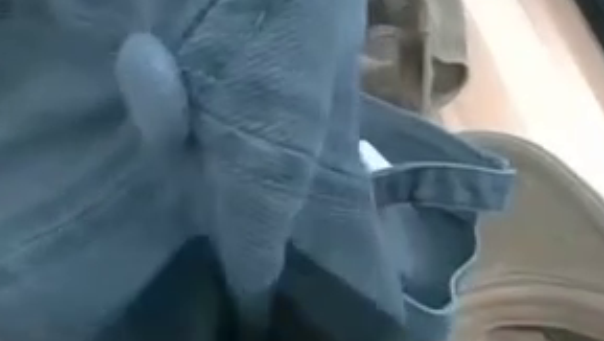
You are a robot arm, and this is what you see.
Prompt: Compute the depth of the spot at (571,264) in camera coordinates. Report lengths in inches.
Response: Approximately 14.1 inches.

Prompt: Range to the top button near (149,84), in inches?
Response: Around 3.5 inches.

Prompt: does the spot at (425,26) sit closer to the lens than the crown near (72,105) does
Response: no

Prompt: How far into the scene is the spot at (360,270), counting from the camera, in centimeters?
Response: Around 10.8 centimeters.

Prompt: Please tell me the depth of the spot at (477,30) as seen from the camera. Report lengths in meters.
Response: It's roughly 0.476 meters from the lens.

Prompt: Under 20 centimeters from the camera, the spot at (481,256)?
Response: no

